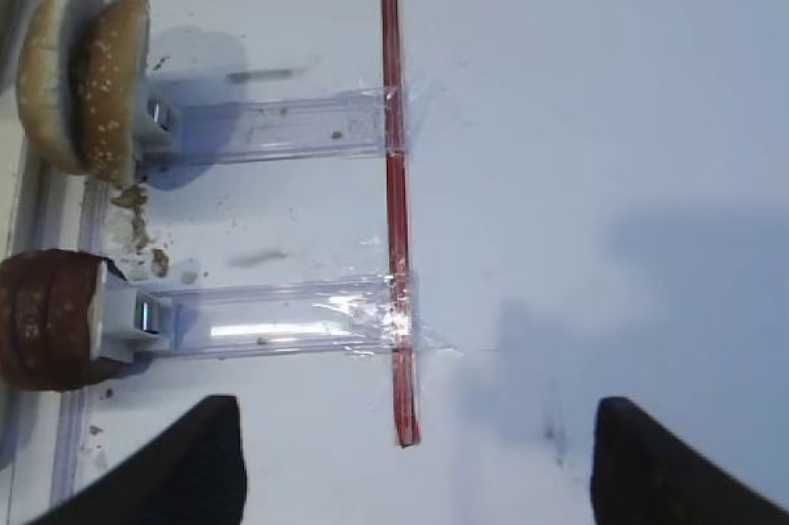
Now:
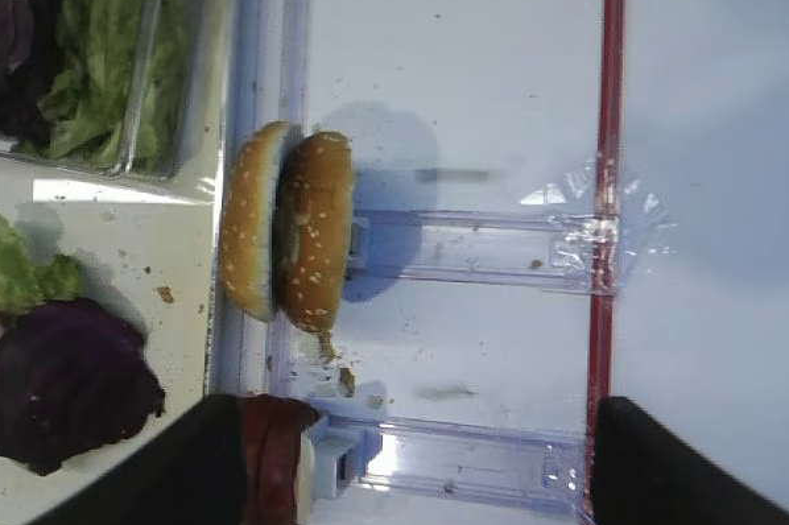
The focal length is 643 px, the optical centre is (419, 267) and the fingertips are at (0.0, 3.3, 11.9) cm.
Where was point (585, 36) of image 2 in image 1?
out of view
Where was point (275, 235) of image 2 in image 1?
[71, 59]
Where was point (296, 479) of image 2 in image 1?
[90, 307]
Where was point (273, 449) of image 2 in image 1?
[66, 279]
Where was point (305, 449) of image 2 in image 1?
[101, 284]
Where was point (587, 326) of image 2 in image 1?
[384, 183]
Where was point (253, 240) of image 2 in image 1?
[43, 43]
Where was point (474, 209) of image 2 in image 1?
[280, 98]
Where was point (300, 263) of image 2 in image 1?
[91, 76]
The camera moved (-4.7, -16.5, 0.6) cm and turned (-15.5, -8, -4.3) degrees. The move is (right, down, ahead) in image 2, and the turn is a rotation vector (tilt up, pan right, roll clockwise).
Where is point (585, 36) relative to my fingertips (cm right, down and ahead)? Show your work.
Same point in image 1: out of view, so can't triangulate
Depth ≈ 32.0 cm
Right of the camera = (x - centre x) · depth / focal length = (585 - 419) · 32.0 / 643 = 8.3 cm
Down from the camera = (y - centre y) · depth / focal length = (36 - 267) · 32.0 / 643 = -11.5 cm
Offset = (right, down, depth) - fingertips = (8.3, -11.5, 32.0) - (0.0, 3.3, 11.9) = (8.3, -14.8, 20.1) cm
If I closed now, would that point be between the fingertips? no
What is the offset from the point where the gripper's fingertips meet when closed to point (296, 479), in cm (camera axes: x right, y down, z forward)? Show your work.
Same point in image 1: (90, 307)
Lens distortion: small
Without the rotation = (90, 307) rotated by (15.5, 8, 4.3) degrees = (195, 113)
Disparity in y = 113 - 479 = -366 px
Pixels from centre = 113 - 267 = -154 px
Depth = (focal length · move down - pixels from centre · move ahead) / disparity = (643 · (-16.5) - (-154) · 0.6) / (-366) = (-10609.5 - (-92.4)) / (-366) = -10517.1 / (-366) = 28.7 cm
Right of the camera = (x - centre x) · depth / focal length = (296 - 419) · 28.7 / 643 = -5.5 cm
Down from the camera = (y - centre y) · depth / focal length = (479 - 267) · 28.7 / 643 = 9.5 cm
Offset = (right, down, depth) - fingertips = (-5.5, 9.5, 28.7) - (0.0, 3.3, 11.9) = (-5.5, 6.2, 16.8) cm
If I closed now, would that point be between the fingertips? no
